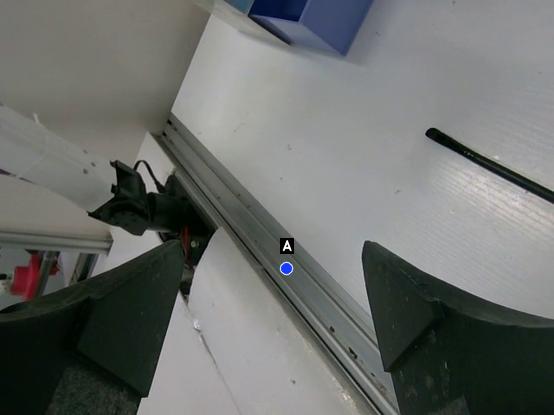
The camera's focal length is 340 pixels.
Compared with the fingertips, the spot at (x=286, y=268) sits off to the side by 7 millimetres right.
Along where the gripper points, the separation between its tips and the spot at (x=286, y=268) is 121 millimetres.
